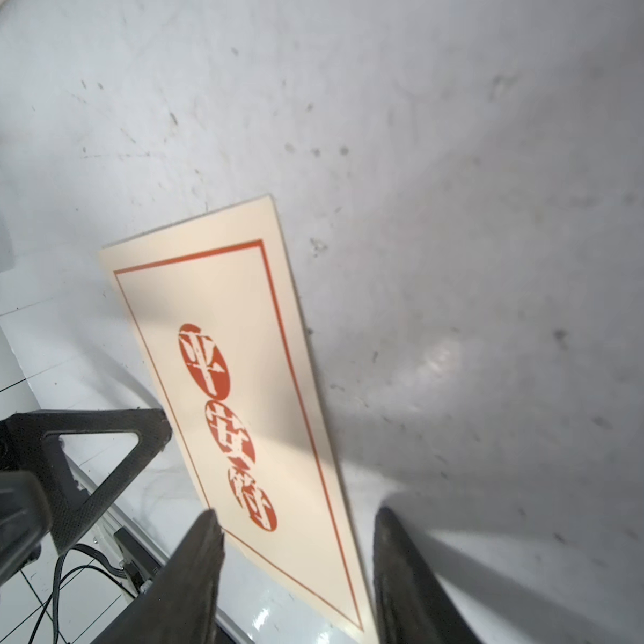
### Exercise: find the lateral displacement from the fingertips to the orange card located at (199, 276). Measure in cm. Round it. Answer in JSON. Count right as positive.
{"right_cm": -3}

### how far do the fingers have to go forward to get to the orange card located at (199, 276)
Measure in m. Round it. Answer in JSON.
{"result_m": 0.04}

